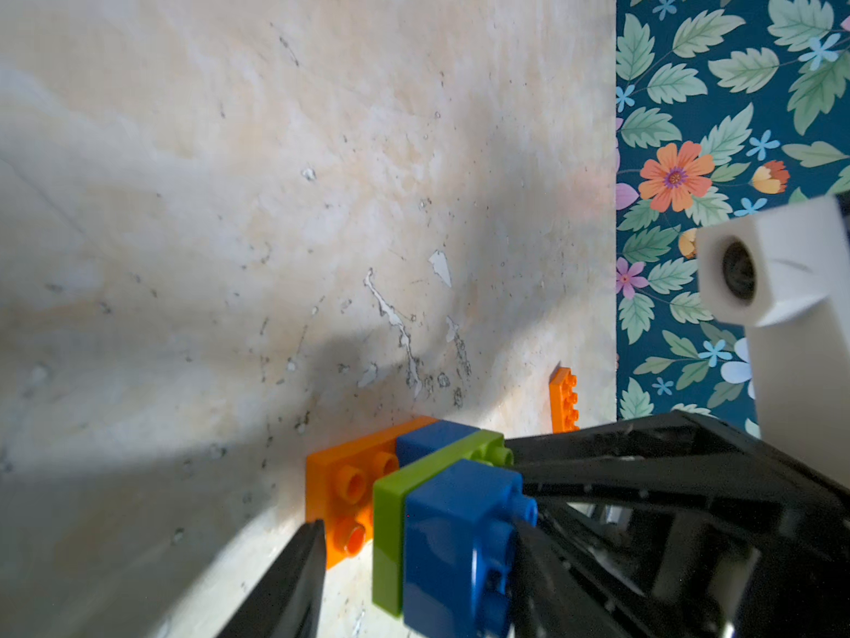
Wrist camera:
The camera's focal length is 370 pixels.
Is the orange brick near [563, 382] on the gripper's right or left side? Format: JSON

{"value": "right"}

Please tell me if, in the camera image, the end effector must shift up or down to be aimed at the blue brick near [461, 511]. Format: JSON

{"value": "up"}

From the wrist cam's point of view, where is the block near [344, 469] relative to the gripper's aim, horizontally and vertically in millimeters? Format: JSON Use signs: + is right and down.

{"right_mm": -23, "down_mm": -3}

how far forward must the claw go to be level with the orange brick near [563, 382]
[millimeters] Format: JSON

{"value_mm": 194}

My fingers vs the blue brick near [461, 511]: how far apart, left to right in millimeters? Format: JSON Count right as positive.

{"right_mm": 9}

